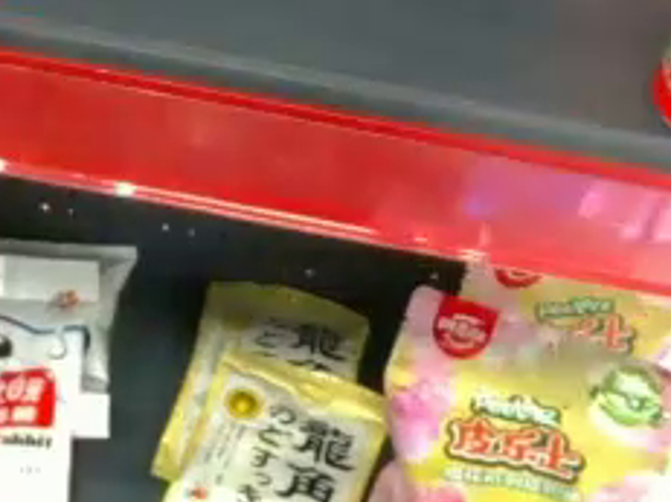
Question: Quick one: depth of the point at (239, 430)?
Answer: 67.5 centimeters

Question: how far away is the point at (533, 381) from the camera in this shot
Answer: 55.8 centimeters

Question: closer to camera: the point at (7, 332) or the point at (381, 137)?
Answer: the point at (381, 137)

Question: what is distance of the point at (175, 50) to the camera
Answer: 30.7 centimeters

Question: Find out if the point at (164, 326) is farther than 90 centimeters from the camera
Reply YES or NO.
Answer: NO

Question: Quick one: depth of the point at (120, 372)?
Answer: 71.8 centimeters

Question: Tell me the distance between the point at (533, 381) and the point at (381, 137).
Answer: 29.7 centimeters

